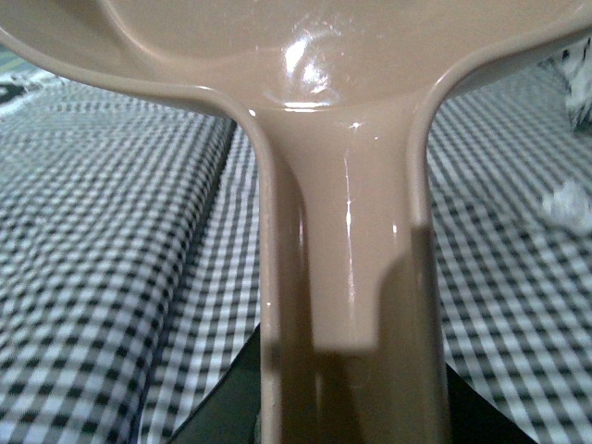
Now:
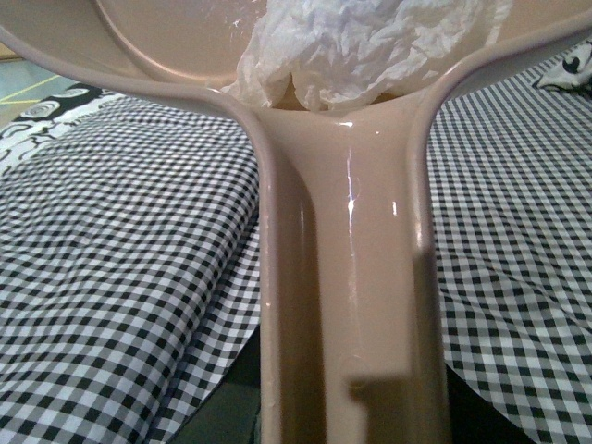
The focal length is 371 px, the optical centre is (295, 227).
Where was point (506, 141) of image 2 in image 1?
hidden
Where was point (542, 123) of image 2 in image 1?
hidden
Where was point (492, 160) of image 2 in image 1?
hidden
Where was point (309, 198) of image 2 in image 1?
moved
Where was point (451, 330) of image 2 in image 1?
hidden
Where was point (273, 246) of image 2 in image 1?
moved
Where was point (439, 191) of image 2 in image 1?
hidden
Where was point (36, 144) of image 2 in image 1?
out of view
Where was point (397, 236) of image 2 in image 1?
moved
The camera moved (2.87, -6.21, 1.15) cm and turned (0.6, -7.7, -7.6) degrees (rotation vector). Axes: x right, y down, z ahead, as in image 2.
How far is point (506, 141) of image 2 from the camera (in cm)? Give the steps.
Same point in image 1: hidden, so can't triangulate
Estimated depth ≈ 75.6 cm
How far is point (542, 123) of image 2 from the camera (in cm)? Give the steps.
Same point in image 1: hidden, so can't triangulate
Estimated depth ≈ 80.1 cm
